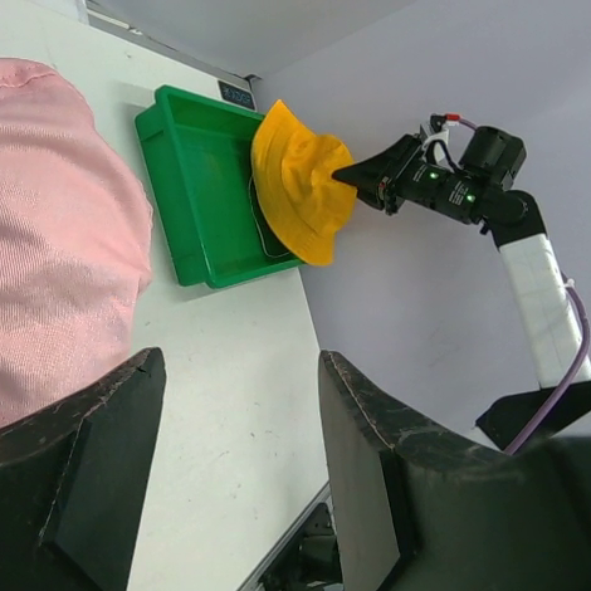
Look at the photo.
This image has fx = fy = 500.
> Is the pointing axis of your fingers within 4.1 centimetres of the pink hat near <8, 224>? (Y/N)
N
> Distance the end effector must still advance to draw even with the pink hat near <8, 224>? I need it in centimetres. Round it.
About 5 centimetres.
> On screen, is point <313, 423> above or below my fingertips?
Below.
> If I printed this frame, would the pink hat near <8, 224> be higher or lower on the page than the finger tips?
Higher.
